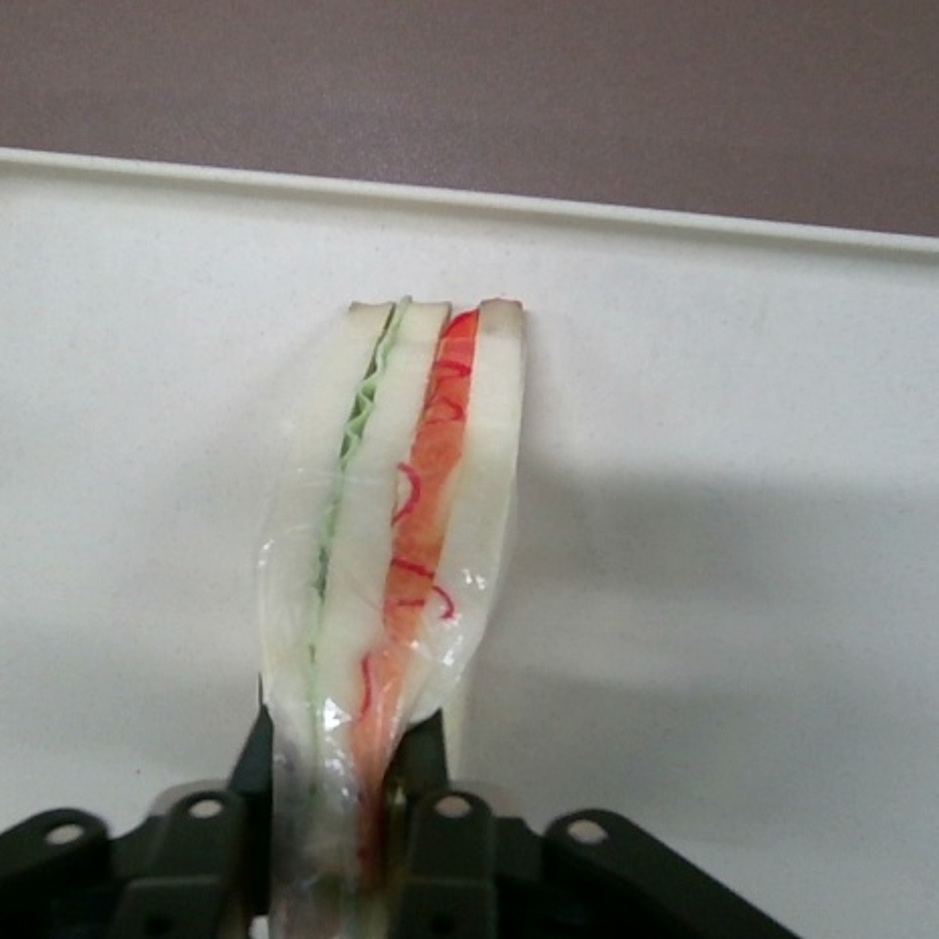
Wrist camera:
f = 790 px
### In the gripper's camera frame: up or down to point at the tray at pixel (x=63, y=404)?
up

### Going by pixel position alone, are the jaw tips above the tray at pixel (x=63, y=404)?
no

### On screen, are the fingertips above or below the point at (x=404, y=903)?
above

